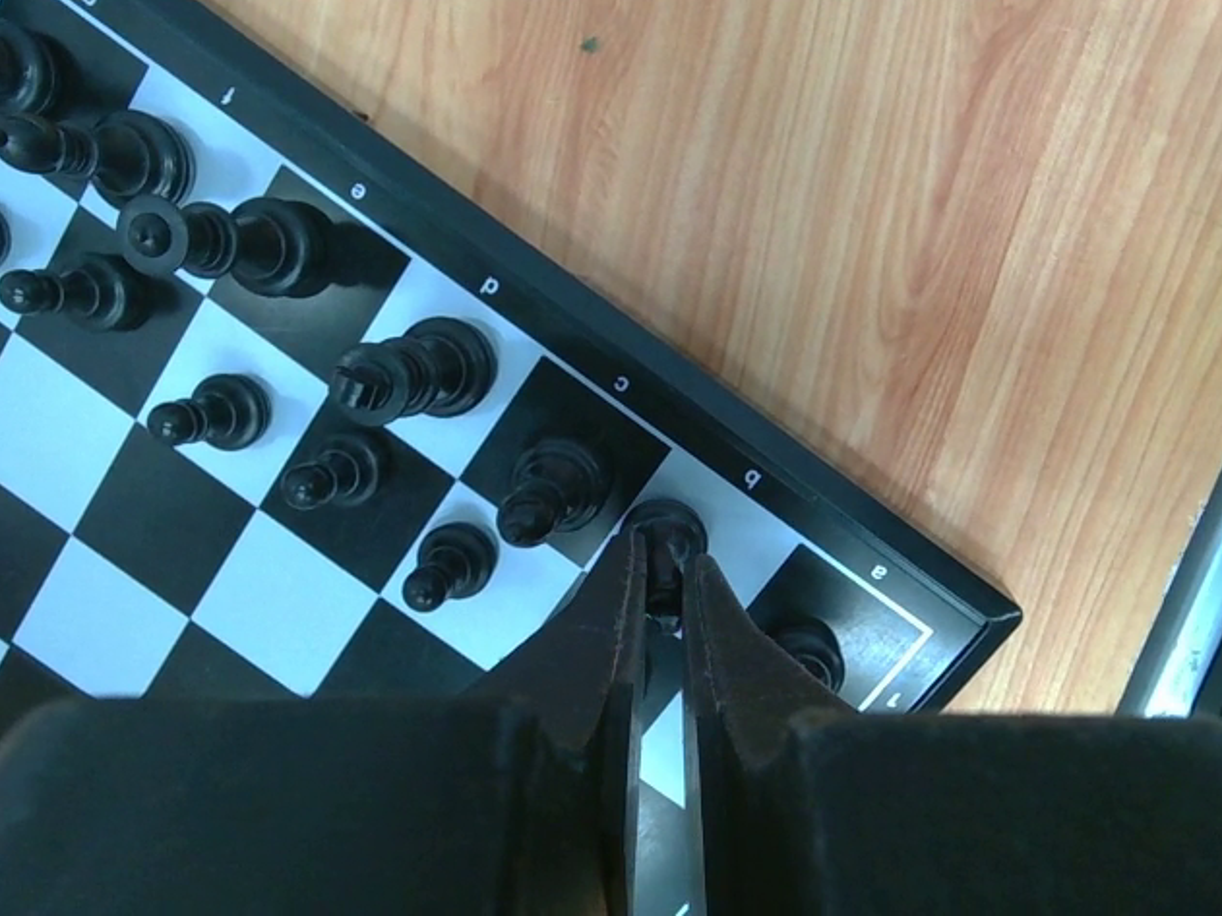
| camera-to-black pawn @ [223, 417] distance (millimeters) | 163 |
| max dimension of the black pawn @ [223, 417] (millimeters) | 22 |
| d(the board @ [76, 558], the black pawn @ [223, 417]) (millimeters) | 56 |
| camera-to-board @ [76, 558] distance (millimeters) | 182 |
